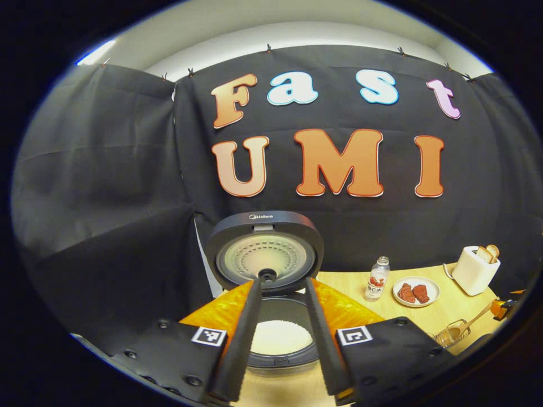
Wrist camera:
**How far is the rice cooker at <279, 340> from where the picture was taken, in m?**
0.331 meters

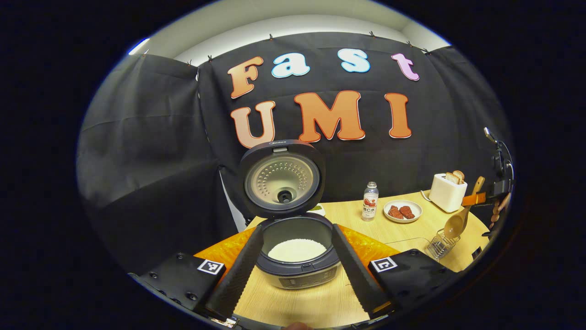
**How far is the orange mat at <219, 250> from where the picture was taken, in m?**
0.087 meters

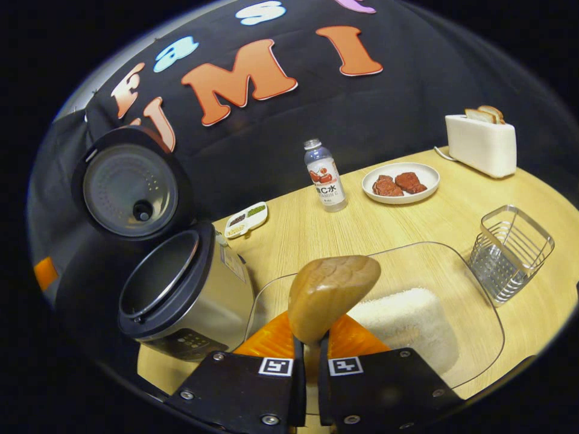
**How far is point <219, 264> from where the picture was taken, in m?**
0.237 meters

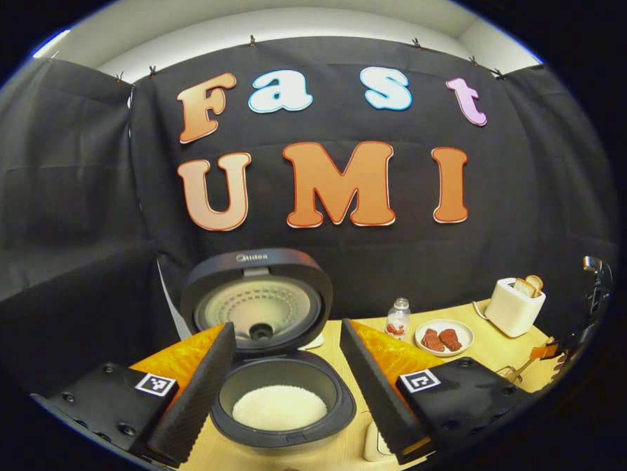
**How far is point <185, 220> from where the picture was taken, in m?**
0.824 meters

